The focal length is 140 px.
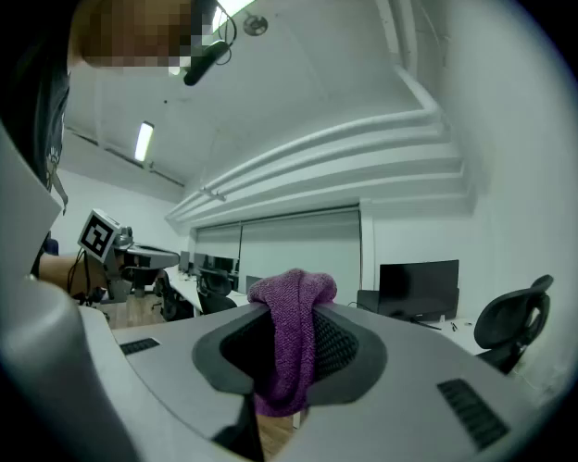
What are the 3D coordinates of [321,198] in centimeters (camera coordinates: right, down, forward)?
(32.7, -32.3, 134.9)

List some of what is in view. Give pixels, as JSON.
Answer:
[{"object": "cloth", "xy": [291, 344]}, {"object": "monitor", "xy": [419, 288]}]

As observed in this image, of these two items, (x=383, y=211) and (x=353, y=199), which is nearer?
(x=383, y=211)

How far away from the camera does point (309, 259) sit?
5.007 feet

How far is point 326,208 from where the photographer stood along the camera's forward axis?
150.0 cm

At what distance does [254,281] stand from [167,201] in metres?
3.53

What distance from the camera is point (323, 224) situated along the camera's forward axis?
1.52 m

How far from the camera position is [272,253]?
1.81 m

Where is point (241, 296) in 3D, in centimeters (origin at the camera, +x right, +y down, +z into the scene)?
(-55.7, 76.7, 150.6)

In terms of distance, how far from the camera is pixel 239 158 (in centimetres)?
223.1

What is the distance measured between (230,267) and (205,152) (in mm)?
2465

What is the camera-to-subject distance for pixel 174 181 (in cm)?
323.9

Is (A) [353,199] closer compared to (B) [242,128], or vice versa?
(A) [353,199]

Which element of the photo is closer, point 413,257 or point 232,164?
point 413,257

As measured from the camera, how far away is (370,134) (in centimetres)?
106.6

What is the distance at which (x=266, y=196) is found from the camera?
1.74m

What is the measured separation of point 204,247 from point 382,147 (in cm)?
335.0

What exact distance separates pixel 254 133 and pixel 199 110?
102.1 cm
